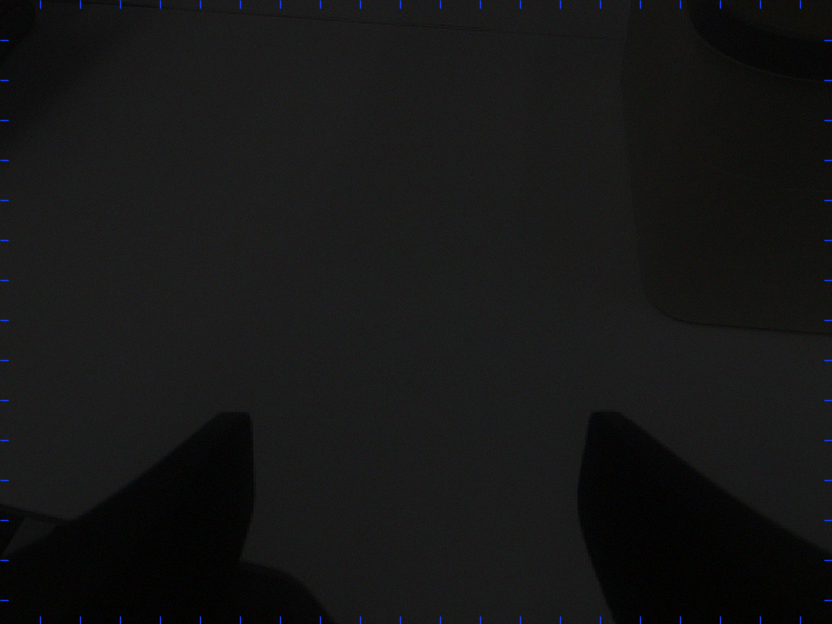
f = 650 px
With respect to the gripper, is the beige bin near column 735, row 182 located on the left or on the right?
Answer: Right
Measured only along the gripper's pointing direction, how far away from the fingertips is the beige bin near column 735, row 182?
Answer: 22.3 cm
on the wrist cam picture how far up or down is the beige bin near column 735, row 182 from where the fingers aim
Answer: 0.5 cm up
